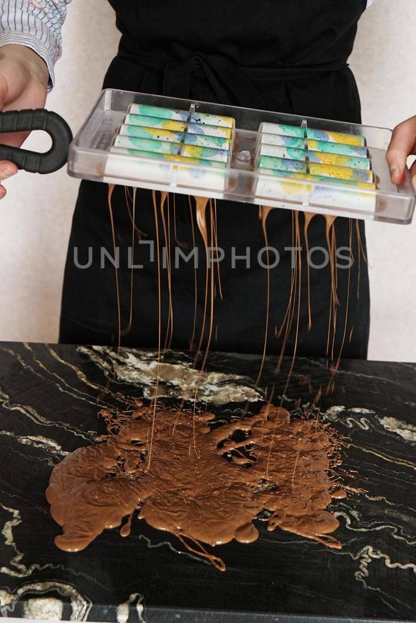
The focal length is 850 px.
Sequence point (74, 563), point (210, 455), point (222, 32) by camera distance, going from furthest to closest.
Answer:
1. point (222, 32)
2. point (210, 455)
3. point (74, 563)

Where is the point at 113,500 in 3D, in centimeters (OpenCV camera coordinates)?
(-10, 21, 95)

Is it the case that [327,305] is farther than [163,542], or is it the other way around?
[327,305]

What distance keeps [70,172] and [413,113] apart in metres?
1.23

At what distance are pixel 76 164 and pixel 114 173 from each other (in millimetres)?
43

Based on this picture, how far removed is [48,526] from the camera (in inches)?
35.8

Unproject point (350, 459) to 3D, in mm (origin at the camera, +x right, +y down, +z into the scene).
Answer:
(174, 180, 1056)

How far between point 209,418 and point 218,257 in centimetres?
31

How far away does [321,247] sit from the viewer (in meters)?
1.33

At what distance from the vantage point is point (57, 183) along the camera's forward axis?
81.3 inches

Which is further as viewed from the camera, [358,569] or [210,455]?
[210,455]

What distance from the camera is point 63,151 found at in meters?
0.91

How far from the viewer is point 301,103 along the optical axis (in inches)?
50.4

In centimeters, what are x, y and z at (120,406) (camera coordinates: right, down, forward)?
(-11, 12, 113)

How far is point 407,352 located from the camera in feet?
7.29

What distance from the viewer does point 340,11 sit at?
125 cm

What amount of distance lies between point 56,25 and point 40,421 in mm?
597

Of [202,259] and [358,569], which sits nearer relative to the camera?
[358,569]

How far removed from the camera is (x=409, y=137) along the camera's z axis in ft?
3.45

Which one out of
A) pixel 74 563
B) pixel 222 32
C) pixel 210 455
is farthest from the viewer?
pixel 222 32

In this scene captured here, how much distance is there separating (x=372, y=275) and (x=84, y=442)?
1254 millimetres

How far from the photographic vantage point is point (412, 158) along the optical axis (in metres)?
2.00

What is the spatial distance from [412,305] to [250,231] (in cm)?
95
